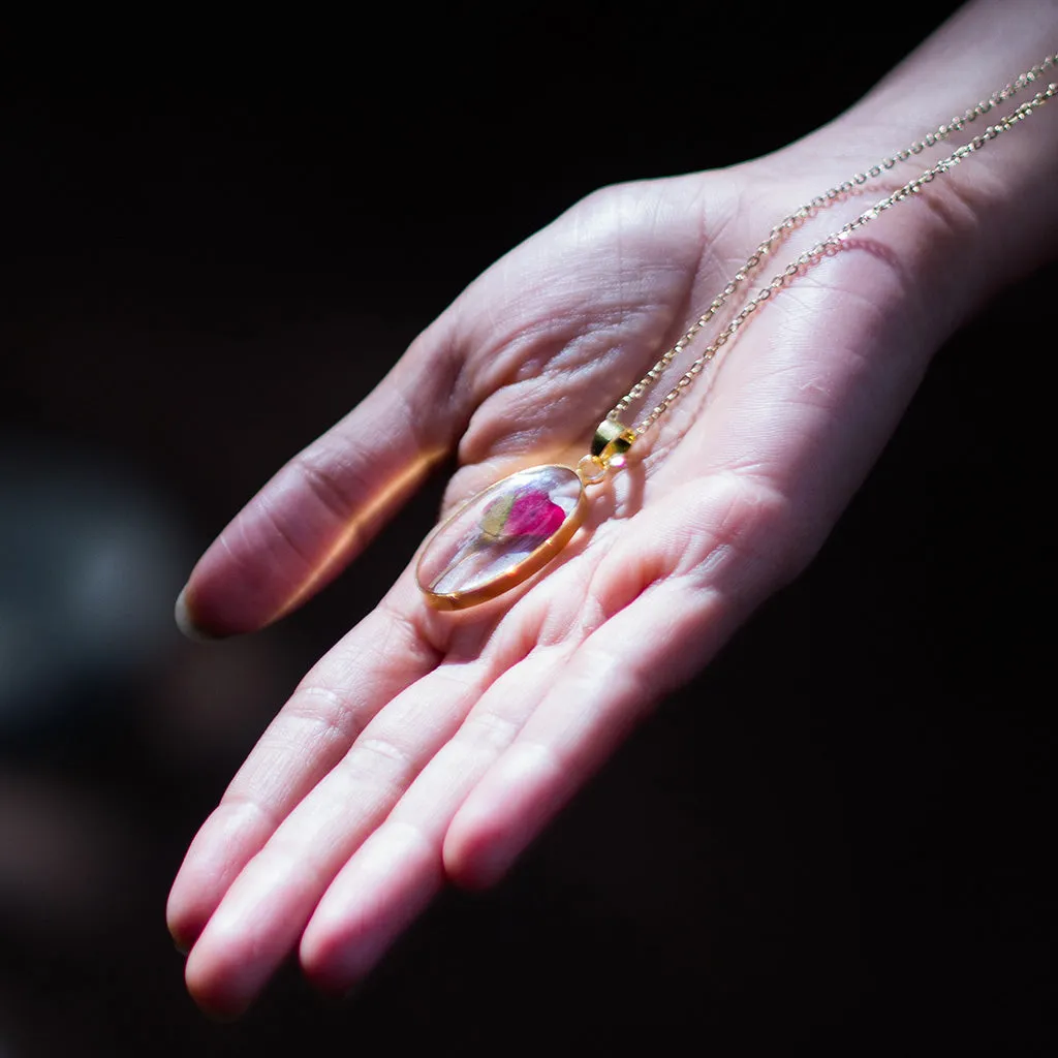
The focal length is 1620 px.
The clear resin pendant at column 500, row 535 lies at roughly 24.5 centimetres from the camera.
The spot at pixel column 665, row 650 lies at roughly 20.3 centimetres from the camera.
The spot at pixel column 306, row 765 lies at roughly 21.8 centimetres from the camera.
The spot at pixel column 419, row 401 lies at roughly 25.9 centimetres from the camera.
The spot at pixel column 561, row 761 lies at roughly 19.3 centimetres from the camera.
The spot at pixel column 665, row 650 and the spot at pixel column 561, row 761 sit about 2.1 centimetres from each other.
